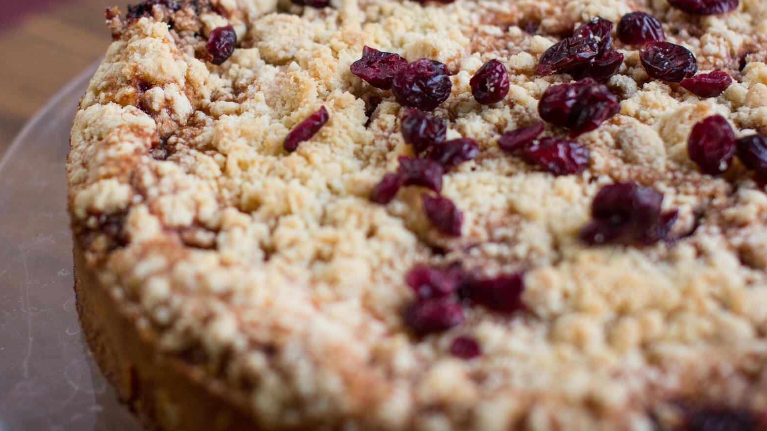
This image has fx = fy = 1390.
the depth at the cake base?
Answer: Approximately 298 mm.
the depth at the clear glass cake stand?
Answer: Approximately 351 mm.
the depth at the dried cranberry near (623, 215)?
Answer: Approximately 309 mm.
the depth at the spot at (181, 341)?
Answer: Approximately 293 mm.
the depth at the spot at (685, 271)?
Answer: Approximately 300 mm.
the depth at the spot at (566, 352)?
Answer: Approximately 283 mm.
